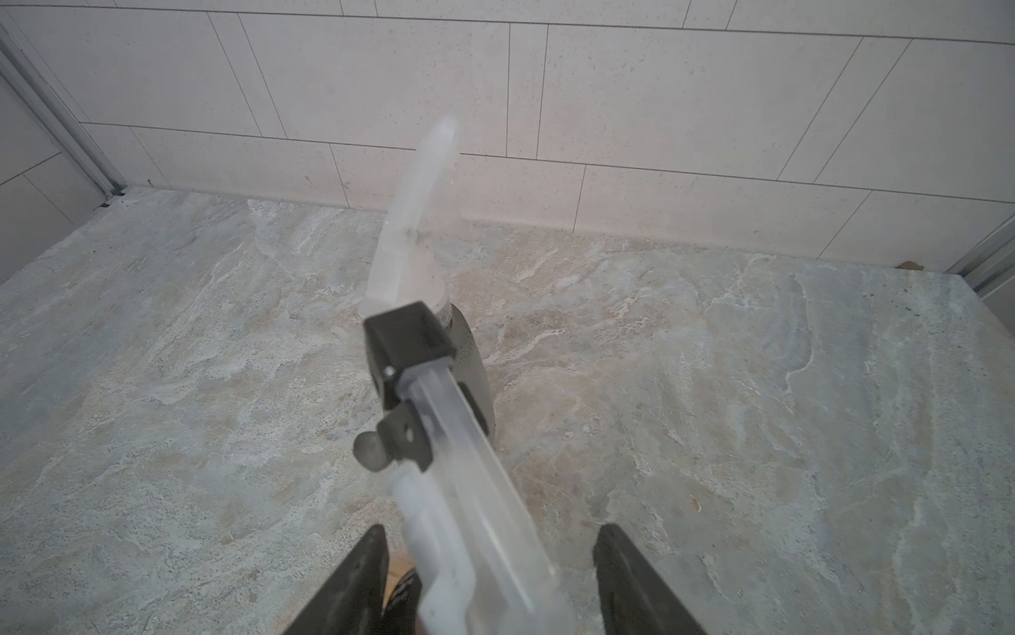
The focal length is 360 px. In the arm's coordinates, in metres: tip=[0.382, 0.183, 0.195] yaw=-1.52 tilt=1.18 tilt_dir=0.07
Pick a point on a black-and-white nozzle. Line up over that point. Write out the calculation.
Black-and-white nozzle: pixel (409, 385)
Spot straight below the gripper: (502, 618)
Gap right in the image ≈ -0.027 m
Gap up in the image ≈ 0.039 m
Image right, in the arm's axes = (cos(yaw), sin(yaw)) = (cos(-1.52), sin(-1.52)) = (0.051, -0.999)
Image up, in the arm's axes = (-sin(yaw), cos(yaw)) = (0.999, 0.051)
Move = gap right × image right + gap up × image up = -0.027 × (0.051, -0.999) + 0.039 × (0.999, 0.051) = (0.038, 0.029) m
Target = tip + move = (0.382, 0.183) + (0.038, 0.029) = (0.420, 0.212) m
Length of the move = √(0.038² + 0.029²) = 0.048 m
Lined up already (within 0.02 m)? 0.048 ≥ 0.02, so no
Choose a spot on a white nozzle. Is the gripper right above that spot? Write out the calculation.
White nozzle: pixel (425, 181)
Spot straight below the gripper: (502, 618)
Gap right in the image ≈ -0.027 m
Gap up in the image ≈ 0.115 m
Image right, in the arm's axes = (cos(yaw), sin(yaw)) = (cos(-1.52), sin(-1.52)) = (0.051, -0.999)
Image up, in the arm's axes = (-sin(yaw), cos(yaw)) = (0.999, 0.051)
Move = gap right × image right + gap up × image up = -0.027 × (0.051, -0.999) + 0.115 × (0.999, 0.051) = (0.114, 0.033) m
Target = tip + move = (0.382, 0.183) + (0.114, 0.033) = (0.496, 0.216) m
Length of the move = √(0.114² + 0.033²) = 0.119 m
Lined up (within 0.02 m)? 0.119 ≥ 0.02, so no
